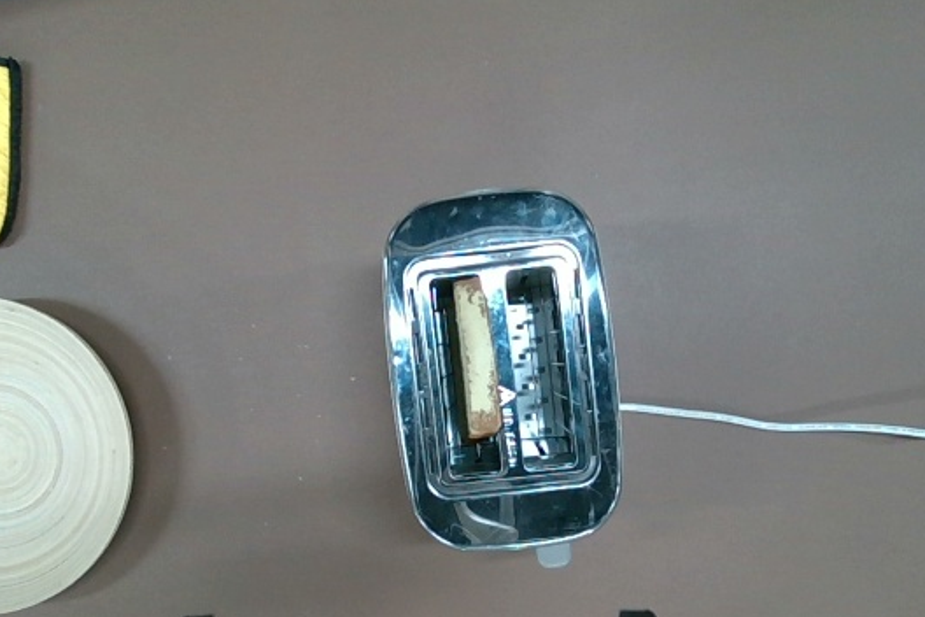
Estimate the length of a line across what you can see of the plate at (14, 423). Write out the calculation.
Physical size ~ 29.1 cm
Edges: (16, 304), (16, 609)
Size in pixels = 609 - 304 = 305 px
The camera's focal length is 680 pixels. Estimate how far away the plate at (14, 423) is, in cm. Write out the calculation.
Depth = focal length * physical size / size in pixels = 680 * 29.1 / 305 = 64.9 cm
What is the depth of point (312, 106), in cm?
64.6
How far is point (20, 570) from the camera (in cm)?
64.6
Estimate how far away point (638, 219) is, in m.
0.637
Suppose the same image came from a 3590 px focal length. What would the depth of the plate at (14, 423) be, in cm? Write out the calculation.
Depth = focal length * physical size / size in pixels = 3590 * 29.1 / 305 = 342.5 cm
